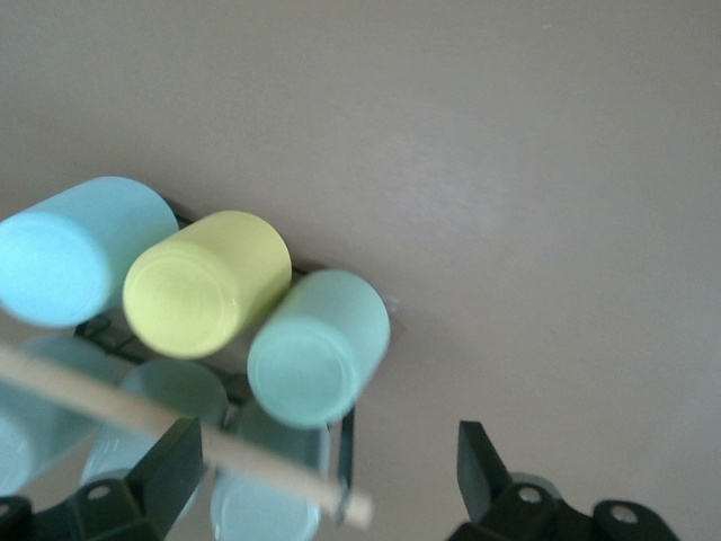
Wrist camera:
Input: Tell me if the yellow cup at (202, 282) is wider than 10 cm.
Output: No
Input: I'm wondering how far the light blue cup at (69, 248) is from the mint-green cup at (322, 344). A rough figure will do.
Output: 13 cm
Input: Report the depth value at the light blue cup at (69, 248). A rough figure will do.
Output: 20 cm
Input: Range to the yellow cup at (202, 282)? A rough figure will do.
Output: 21 cm
